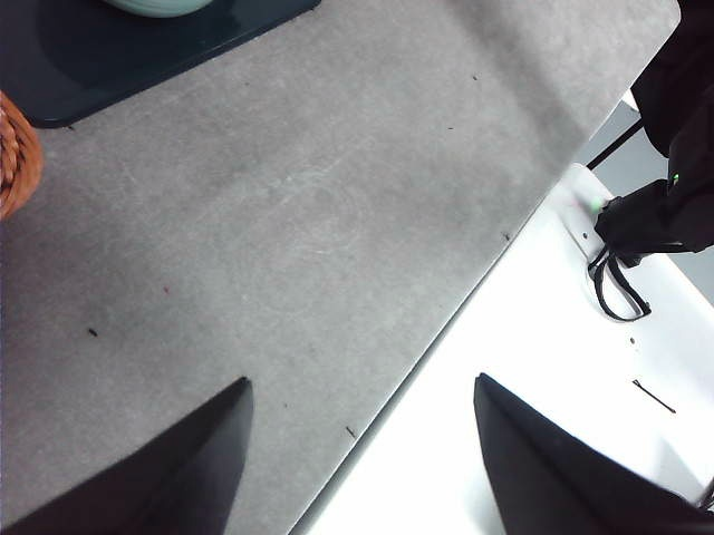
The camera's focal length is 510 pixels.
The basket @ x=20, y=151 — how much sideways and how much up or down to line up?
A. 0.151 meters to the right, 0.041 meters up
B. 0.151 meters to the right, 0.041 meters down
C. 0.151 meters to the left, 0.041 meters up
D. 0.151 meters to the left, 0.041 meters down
C.
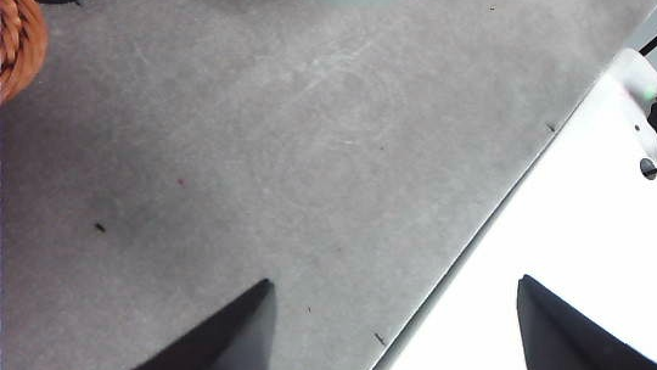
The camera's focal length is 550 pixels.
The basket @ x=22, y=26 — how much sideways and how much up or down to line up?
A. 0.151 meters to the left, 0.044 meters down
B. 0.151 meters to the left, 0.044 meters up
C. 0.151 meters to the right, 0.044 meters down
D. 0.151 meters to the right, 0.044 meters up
B.
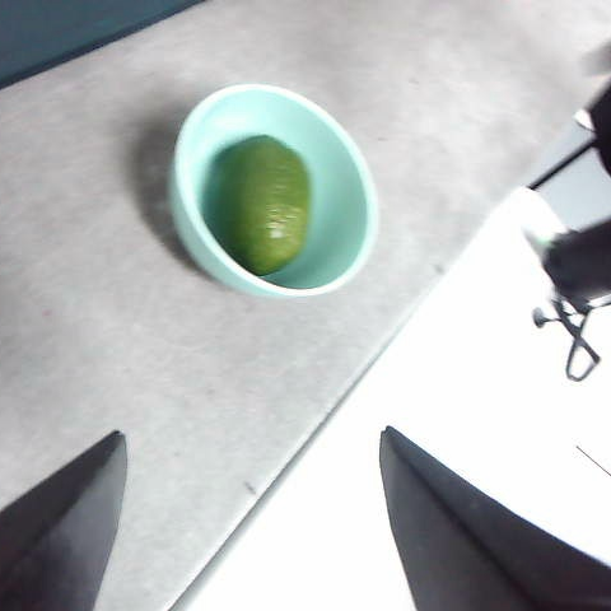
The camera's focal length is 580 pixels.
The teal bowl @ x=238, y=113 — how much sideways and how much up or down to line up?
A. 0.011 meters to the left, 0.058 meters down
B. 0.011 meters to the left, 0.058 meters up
B.
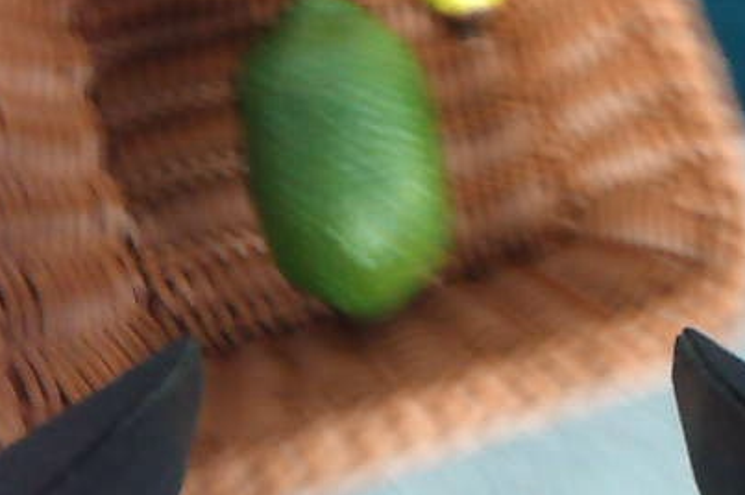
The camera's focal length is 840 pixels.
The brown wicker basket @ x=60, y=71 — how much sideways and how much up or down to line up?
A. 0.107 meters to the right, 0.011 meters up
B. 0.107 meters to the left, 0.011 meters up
B.
